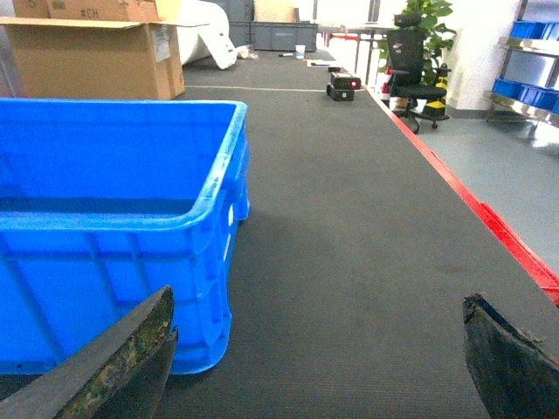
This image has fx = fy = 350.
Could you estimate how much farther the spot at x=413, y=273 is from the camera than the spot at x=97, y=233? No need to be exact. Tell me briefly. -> Roughly 22 centimeters.
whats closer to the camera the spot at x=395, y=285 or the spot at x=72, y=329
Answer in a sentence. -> Pretty sure it's the spot at x=72, y=329.
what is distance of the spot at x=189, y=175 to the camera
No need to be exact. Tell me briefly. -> Close to 54 centimeters.
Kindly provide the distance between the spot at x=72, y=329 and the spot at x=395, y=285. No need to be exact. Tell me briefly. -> About 34 centimeters, straight-line.
